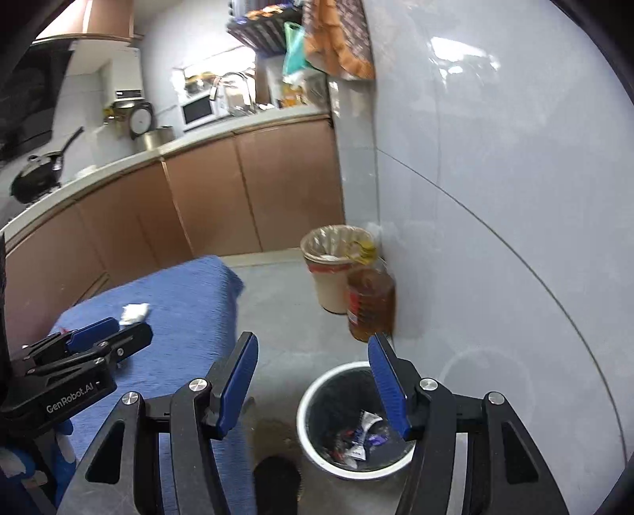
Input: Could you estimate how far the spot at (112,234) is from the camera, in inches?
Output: Approximately 28.9in.
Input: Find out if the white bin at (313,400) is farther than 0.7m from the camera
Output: no
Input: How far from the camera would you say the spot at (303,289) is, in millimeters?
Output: 1138mm or so.
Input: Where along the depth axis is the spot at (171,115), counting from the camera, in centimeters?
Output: 129.0cm.
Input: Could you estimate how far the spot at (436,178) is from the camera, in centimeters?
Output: Depth: 31.7cm.
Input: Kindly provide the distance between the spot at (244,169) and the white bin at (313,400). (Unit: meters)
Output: About 1.019m apart.
